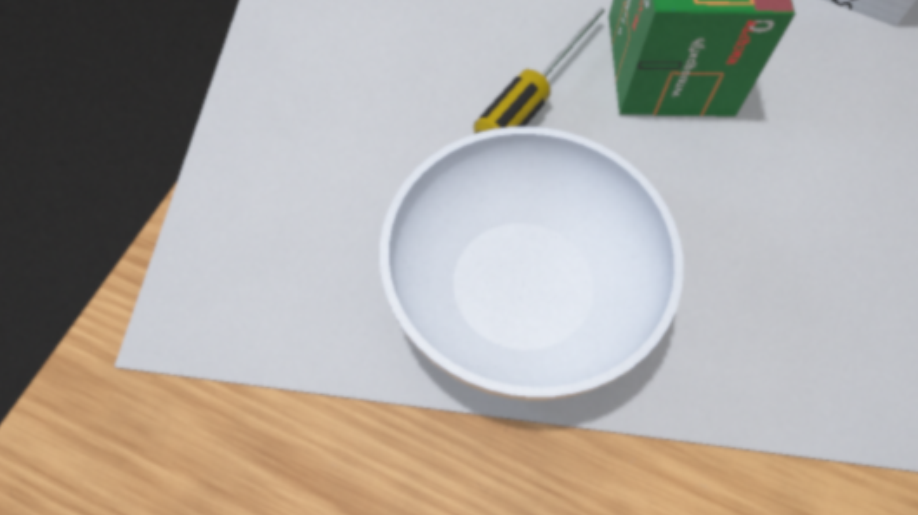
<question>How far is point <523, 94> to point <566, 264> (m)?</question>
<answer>Roughly 0.082m.</answer>
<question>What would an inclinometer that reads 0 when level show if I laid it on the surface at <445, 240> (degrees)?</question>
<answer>Roughly 32°.</answer>
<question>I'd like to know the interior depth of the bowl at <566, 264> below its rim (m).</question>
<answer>Roughly 0.031m.</answer>
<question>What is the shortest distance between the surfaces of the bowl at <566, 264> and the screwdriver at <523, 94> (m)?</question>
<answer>Roughly 0.014m.</answer>
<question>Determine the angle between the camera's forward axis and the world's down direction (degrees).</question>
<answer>Roughly 27°.</answer>
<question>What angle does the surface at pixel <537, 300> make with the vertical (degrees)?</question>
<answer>Roughly 90°.</answer>
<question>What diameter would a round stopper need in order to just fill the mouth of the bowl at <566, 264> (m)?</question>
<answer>Roughly 0.111m.</answer>
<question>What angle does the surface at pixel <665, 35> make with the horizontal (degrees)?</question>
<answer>Roughly 90°.</answer>
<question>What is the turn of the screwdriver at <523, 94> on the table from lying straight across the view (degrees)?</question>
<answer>Roughly 53°.</answer>
